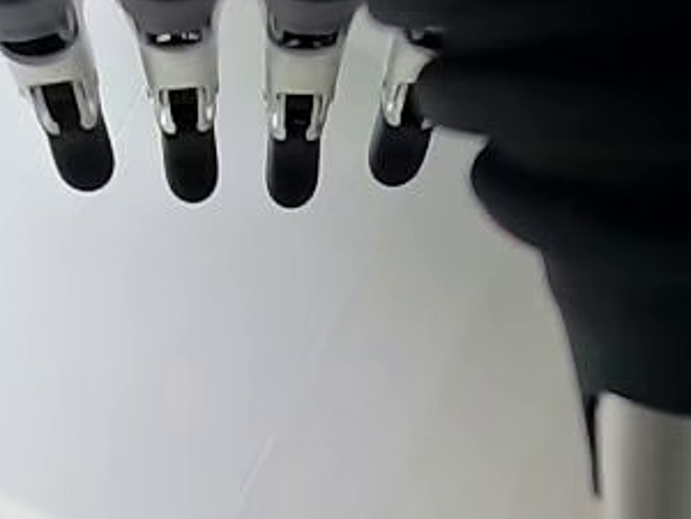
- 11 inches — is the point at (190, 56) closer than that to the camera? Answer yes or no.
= Yes
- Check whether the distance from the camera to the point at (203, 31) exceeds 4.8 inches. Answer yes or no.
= Yes
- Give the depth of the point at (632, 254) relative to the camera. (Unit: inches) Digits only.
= 2.5
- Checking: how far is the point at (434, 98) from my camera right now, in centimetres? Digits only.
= 6.5
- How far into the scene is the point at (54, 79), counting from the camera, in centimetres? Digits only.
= 16.3
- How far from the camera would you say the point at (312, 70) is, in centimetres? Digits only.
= 18.7
